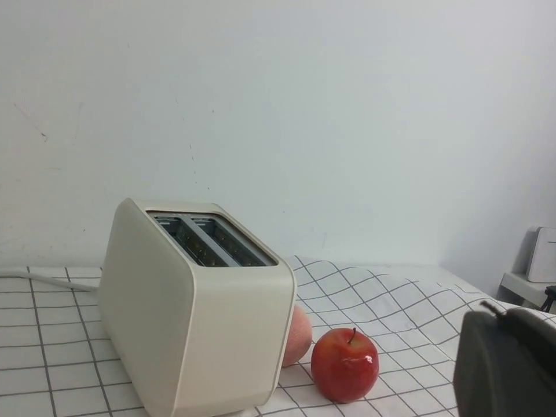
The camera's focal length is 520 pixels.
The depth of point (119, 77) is 0.738 m.
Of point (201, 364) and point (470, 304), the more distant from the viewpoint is point (470, 304).
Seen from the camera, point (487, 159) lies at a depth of 1.132 m.
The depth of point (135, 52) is 0.735 m.
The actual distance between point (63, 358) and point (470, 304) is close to 0.753 m.
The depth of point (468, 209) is 1.166 m.
